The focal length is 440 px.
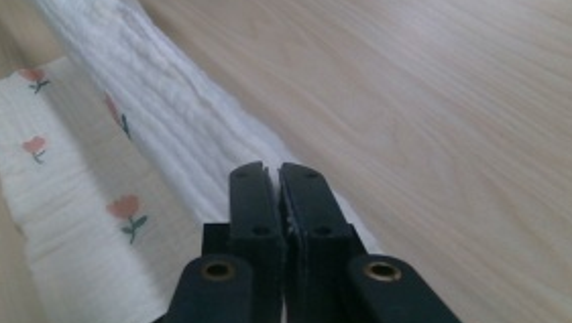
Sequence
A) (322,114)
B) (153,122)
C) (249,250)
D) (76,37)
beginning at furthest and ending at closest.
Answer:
(322,114) → (76,37) → (153,122) → (249,250)

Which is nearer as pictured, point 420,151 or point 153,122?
point 153,122

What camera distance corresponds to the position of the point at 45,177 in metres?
0.242

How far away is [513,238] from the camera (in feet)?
0.705

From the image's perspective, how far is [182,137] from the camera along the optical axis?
0.474 ft

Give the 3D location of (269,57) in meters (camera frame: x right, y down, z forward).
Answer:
(-0.012, -0.070, 0.303)

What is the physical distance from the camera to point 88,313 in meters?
0.192

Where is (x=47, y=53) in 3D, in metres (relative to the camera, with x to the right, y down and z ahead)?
(-0.181, -0.082, 0.317)

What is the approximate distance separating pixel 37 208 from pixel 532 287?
244 mm

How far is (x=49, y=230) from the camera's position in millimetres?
219

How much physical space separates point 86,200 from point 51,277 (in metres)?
0.046

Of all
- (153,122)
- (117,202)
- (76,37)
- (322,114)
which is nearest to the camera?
(153,122)

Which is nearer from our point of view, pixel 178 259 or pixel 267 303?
pixel 267 303

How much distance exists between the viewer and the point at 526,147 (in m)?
0.249

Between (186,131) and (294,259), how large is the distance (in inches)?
3.00

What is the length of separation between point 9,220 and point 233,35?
19.3 cm

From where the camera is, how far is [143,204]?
22.9cm

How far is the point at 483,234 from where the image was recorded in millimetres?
216

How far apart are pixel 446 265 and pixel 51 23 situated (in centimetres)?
22.3

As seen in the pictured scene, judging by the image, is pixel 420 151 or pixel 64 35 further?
pixel 420 151

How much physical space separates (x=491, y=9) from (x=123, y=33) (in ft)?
0.853

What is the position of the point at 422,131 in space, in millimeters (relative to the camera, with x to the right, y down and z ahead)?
(75, -17, 258)

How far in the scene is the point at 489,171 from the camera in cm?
23.9
